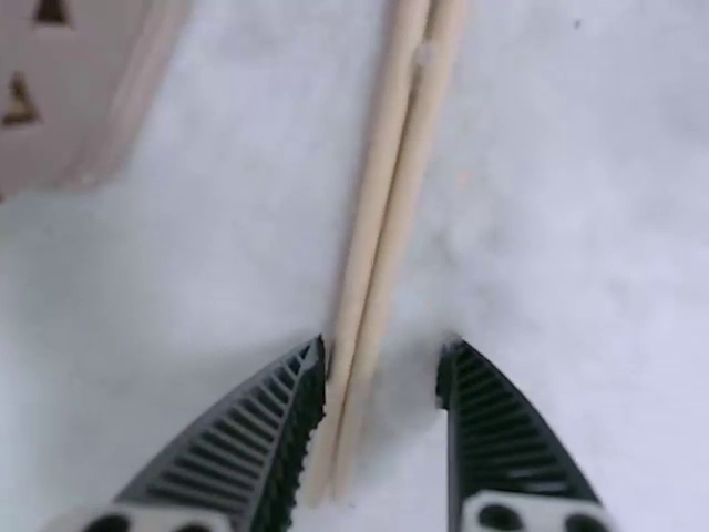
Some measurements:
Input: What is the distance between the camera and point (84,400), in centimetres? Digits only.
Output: 13.8
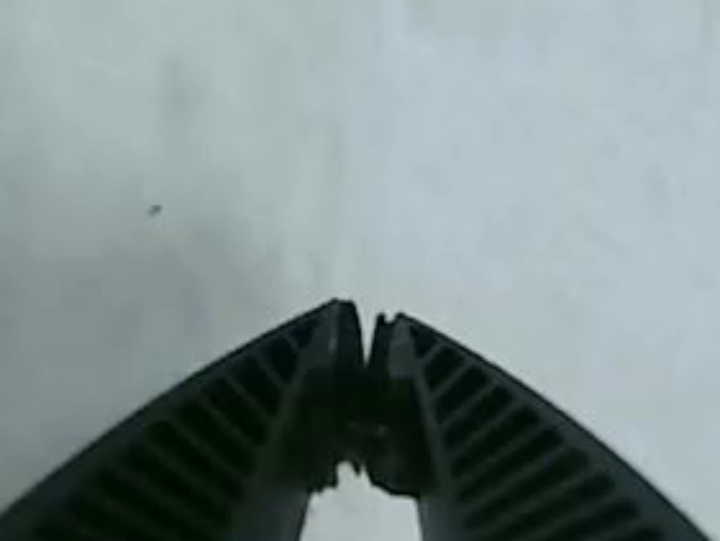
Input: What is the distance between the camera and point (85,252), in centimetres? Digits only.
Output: 14.4
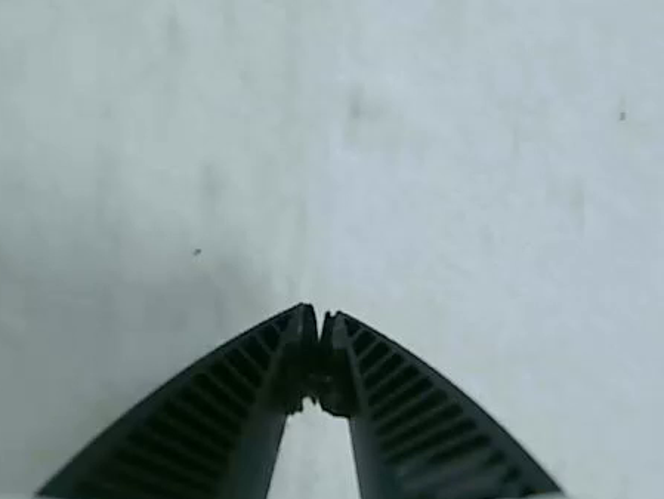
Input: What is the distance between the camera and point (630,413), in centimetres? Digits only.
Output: 19.5
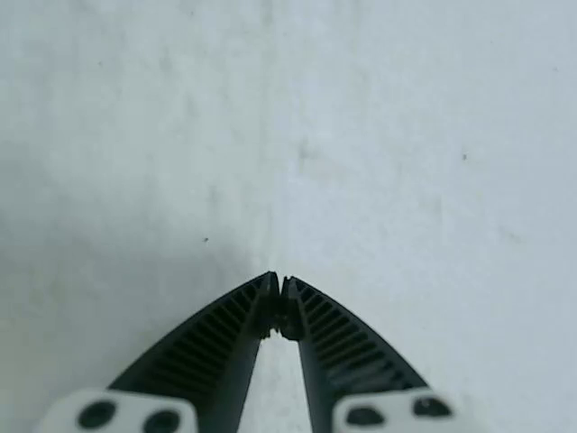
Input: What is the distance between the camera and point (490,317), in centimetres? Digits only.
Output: 20.0
